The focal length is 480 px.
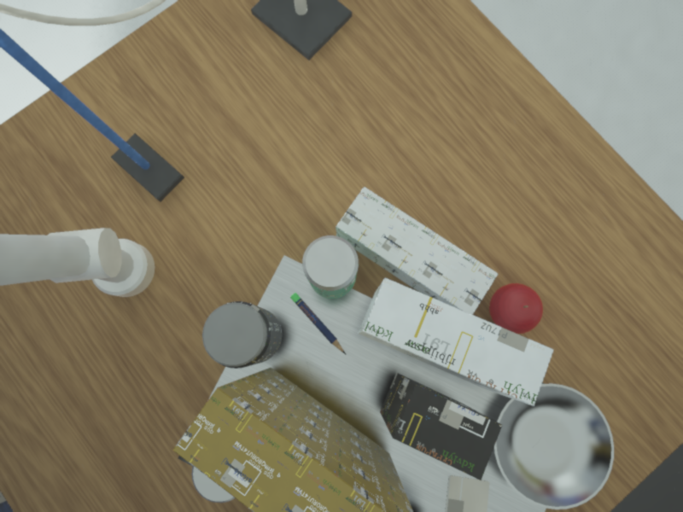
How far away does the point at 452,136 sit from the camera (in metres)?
0.720

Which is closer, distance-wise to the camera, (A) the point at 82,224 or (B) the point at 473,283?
(B) the point at 473,283

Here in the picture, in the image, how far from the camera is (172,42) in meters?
0.749

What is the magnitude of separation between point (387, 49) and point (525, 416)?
0.571 metres

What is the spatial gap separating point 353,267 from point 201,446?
262 millimetres

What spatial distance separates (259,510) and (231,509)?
0.311 meters

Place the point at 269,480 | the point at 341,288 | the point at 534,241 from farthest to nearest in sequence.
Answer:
the point at 534,241, the point at 341,288, the point at 269,480

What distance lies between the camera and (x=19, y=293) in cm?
68.3

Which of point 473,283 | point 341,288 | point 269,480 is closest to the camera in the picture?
point 269,480

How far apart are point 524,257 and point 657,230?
0.198 meters

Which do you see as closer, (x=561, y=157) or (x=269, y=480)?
(x=269, y=480)

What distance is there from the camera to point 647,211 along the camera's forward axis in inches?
27.54

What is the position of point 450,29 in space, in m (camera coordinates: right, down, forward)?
(0.169, -0.352, 0.751)

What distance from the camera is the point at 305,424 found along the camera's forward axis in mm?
467

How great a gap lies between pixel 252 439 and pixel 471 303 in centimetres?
34.3

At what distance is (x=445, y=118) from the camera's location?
28.56 inches

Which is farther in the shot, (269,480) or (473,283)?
(473,283)

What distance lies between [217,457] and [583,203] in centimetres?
60.2

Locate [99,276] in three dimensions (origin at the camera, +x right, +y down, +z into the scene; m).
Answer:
(-0.279, 0.023, 0.556)

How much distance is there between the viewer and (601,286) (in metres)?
0.681

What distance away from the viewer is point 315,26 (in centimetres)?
73.6

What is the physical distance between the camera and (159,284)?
0.684 m

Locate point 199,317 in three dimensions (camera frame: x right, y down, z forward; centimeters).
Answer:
(-19.9, 8.7, 67.6)
